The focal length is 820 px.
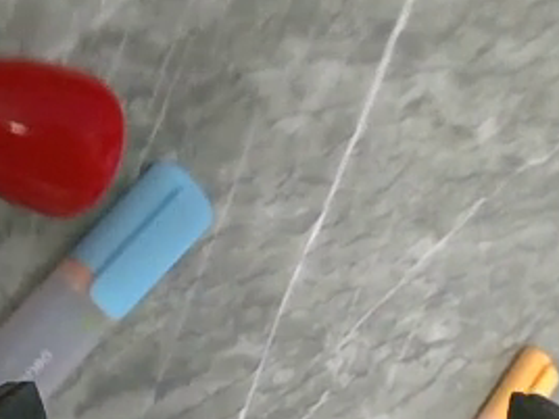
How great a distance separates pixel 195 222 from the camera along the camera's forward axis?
0.763 feet

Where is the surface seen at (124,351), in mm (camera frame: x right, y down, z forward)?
(-47, 43, 246)

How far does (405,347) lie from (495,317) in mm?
62

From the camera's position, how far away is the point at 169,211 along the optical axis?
0.227m

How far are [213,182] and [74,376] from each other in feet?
0.235

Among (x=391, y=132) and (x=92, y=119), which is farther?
(x=391, y=132)

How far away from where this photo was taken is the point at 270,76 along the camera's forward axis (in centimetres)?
26.0

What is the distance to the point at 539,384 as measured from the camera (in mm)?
379

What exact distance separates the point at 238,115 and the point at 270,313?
70mm

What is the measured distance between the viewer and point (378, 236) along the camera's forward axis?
1.010ft

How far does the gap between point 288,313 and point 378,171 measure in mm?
62

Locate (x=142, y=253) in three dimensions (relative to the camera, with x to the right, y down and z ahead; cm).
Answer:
(-3.7, 1.2, 22.3)

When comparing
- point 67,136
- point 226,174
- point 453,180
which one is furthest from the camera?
point 453,180

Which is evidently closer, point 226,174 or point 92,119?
point 92,119

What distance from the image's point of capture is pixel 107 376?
0.244 m

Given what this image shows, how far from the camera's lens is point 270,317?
28.2cm

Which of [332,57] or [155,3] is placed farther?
[332,57]

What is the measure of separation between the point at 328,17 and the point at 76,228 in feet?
0.350

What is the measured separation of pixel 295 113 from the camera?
0.270 metres

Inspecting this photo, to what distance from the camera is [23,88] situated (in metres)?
0.182

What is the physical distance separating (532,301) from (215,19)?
22.6cm

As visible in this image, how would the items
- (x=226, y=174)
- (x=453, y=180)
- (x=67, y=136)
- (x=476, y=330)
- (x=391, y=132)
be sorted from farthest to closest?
1. (x=476, y=330)
2. (x=453, y=180)
3. (x=391, y=132)
4. (x=226, y=174)
5. (x=67, y=136)

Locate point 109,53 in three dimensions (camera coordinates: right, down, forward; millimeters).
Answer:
(-45, -41, 224)
